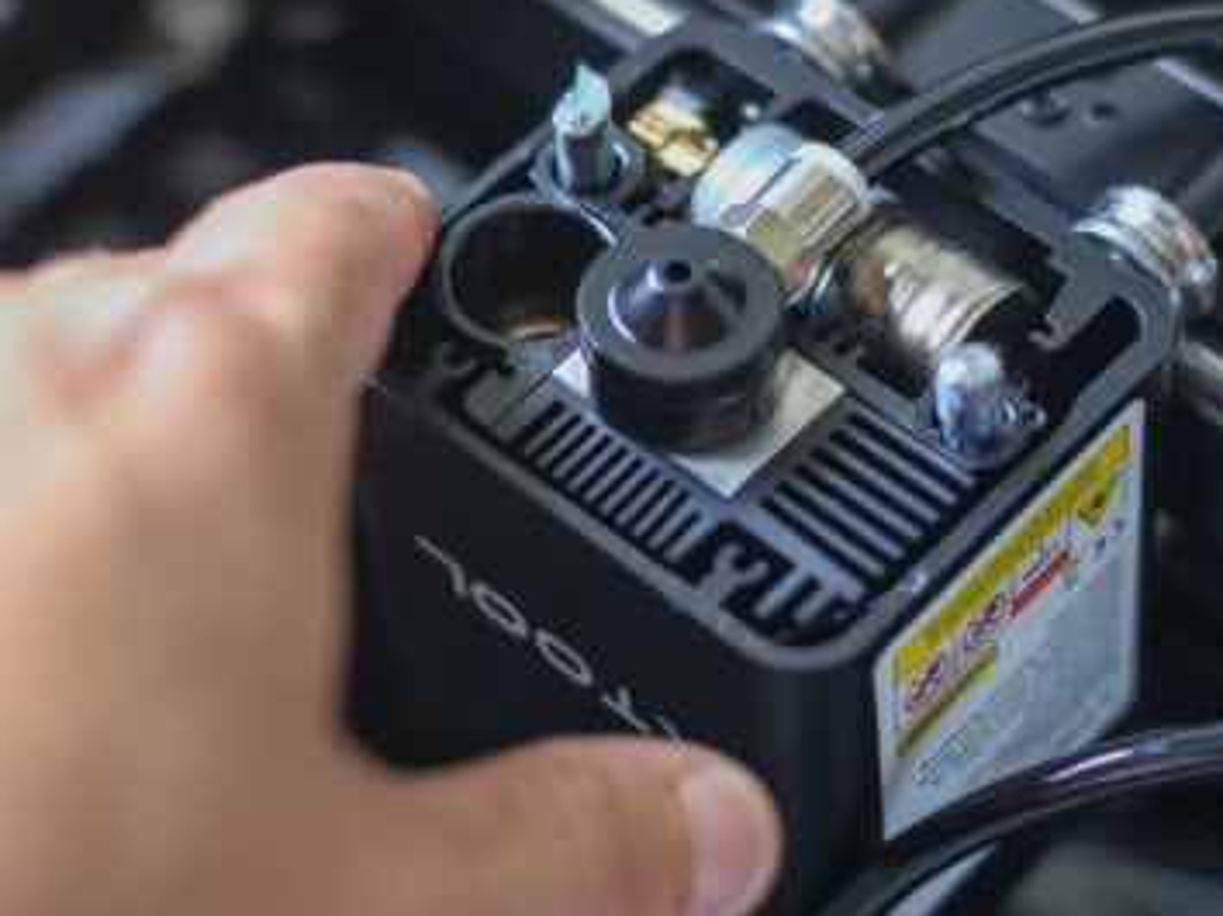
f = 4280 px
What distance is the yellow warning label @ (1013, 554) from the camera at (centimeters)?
Looks like 44.7cm.
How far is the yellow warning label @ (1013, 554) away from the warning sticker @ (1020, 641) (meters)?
My estimate is 0.018m.
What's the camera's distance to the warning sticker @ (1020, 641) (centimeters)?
It's roughly 46.2cm from the lens.
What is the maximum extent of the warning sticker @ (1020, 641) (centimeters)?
5.3cm, roughly.
